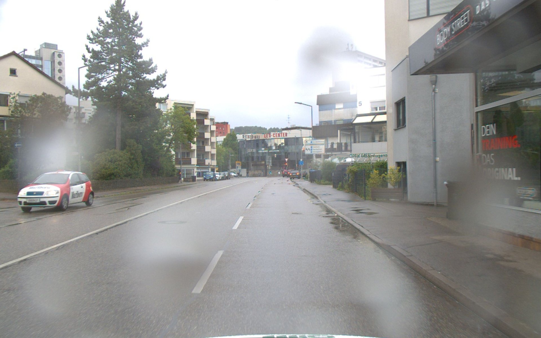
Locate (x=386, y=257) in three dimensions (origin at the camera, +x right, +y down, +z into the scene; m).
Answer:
(1.91, 1.49, 7.79)

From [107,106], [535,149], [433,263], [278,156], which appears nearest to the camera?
[433,263]

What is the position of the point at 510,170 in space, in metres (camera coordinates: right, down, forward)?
(4.16, 0.07, 8.04)

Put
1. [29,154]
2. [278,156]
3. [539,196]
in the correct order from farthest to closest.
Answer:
[278,156] → [29,154] → [539,196]

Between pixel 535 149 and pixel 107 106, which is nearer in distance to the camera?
pixel 535 149

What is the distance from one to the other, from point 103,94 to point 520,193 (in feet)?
125

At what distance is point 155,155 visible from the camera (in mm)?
47414

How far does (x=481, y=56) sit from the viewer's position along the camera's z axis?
8.36 metres

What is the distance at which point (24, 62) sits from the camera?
4209 cm

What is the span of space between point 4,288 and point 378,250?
20.0ft

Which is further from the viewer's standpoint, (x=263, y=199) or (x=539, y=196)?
(x=263, y=199)

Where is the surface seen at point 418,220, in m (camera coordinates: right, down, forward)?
(3.88, 1.39, 12.31)

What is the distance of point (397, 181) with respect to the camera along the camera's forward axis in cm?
2085

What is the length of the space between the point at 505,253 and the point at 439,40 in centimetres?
351

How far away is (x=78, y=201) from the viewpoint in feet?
61.3

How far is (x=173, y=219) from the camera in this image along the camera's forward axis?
1327 cm

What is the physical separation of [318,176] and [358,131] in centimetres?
917

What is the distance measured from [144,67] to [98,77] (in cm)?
522

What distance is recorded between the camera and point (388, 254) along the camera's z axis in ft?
26.5

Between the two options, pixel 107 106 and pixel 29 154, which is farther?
pixel 107 106

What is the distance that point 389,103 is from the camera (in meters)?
24.7

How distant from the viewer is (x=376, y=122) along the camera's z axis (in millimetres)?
52498

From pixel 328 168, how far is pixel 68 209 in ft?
100
